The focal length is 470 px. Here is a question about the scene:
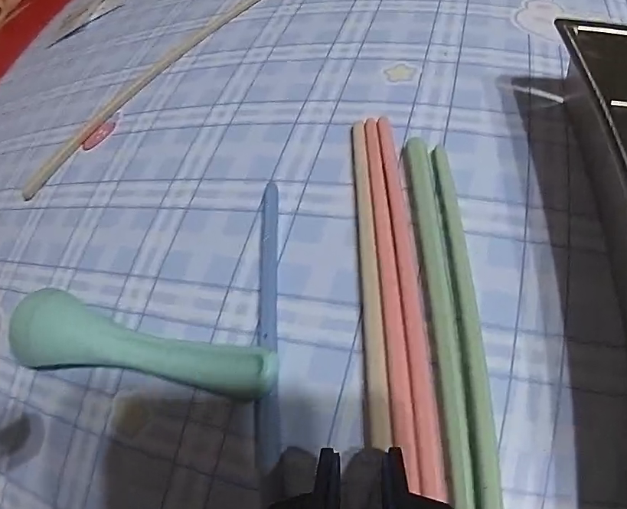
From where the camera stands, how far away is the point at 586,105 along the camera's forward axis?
14.9 centimetres

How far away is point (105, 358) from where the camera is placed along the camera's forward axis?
0.561ft

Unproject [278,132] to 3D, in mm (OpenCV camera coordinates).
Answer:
(-17, -57, 213)

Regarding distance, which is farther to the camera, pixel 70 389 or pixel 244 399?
pixel 70 389

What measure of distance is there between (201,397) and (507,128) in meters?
0.161

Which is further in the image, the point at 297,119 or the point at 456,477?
the point at 297,119

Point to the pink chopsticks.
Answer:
(400, 322)

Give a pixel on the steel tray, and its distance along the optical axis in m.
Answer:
(614, 192), 0.128 m

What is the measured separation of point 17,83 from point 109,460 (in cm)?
38.4

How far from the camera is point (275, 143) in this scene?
0.686 feet

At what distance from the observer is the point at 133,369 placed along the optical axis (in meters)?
0.168

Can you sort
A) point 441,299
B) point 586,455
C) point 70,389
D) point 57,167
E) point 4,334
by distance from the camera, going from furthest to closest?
1. point 57,167
2. point 4,334
3. point 70,389
4. point 441,299
5. point 586,455

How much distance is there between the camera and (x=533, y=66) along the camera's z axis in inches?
7.94

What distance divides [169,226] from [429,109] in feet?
0.406

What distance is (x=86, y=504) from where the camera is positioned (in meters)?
0.145

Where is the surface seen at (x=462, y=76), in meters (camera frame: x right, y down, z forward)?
(0.068, -0.088, 0.206)

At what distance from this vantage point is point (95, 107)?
278 millimetres

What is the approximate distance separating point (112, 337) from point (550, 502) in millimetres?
166

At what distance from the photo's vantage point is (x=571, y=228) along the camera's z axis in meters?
0.153
